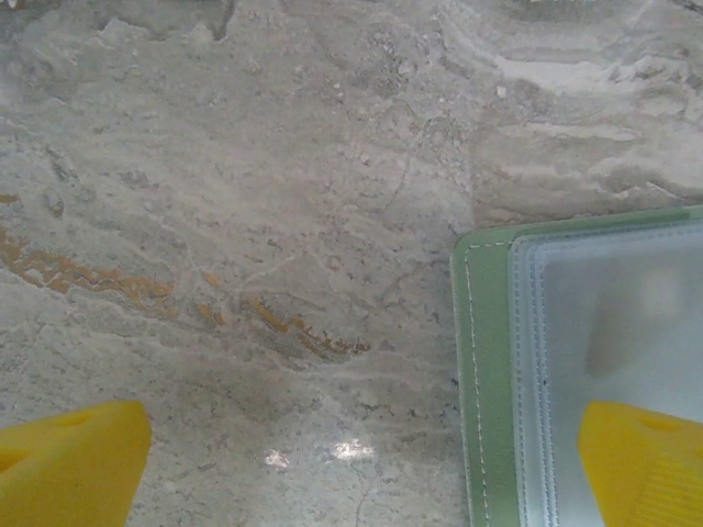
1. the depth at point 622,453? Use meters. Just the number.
0.079
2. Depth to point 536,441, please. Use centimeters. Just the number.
10.3
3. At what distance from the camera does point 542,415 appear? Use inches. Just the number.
4.0
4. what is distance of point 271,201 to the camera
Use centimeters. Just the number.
11.2
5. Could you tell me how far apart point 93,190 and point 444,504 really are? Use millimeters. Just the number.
127
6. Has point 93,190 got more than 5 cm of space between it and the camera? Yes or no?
yes
